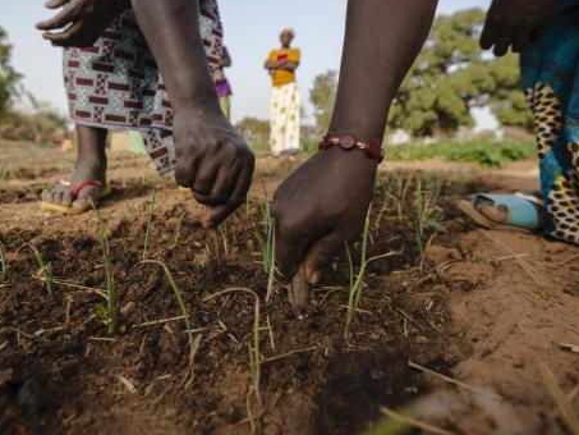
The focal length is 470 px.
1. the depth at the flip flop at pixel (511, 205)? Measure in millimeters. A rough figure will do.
889 mm
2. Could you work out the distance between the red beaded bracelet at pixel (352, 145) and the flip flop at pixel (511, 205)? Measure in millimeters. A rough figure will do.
528 mm
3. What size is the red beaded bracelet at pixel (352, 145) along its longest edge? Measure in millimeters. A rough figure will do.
71 mm
